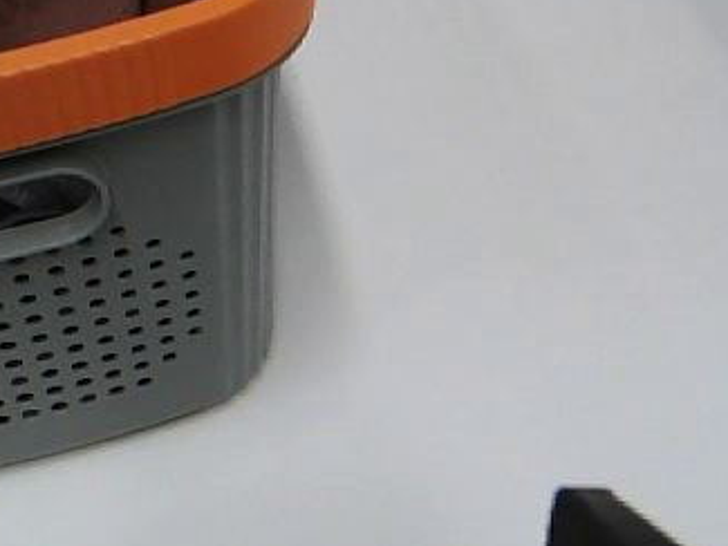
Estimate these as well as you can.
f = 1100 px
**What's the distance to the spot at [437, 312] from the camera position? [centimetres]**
About 47.1 cm from the camera.

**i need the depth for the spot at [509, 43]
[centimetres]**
The spot at [509, 43] sits about 59.5 cm away.

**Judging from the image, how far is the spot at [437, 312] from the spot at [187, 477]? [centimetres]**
They're about 12.9 cm apart.

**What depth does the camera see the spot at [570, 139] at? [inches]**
21.5 in, roughly.

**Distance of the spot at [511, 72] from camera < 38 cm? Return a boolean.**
false

